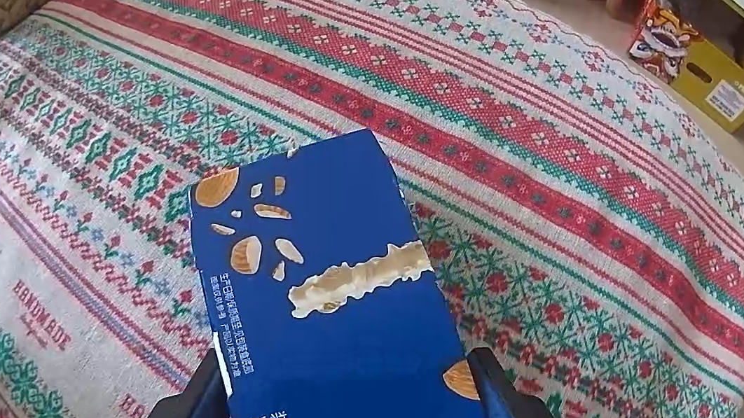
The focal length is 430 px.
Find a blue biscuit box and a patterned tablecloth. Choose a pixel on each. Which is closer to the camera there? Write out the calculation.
Blue biscuit box: at (335, 314), depth ≈ 10.2 cm
Patterned tablecloth: at (419, 89), depth ≈ 15.9 cm
Comparison: 10.2 < 15.9
Answer: blue biscuit box
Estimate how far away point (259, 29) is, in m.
0.174
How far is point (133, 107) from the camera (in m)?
0.160
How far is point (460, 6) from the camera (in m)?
0.180
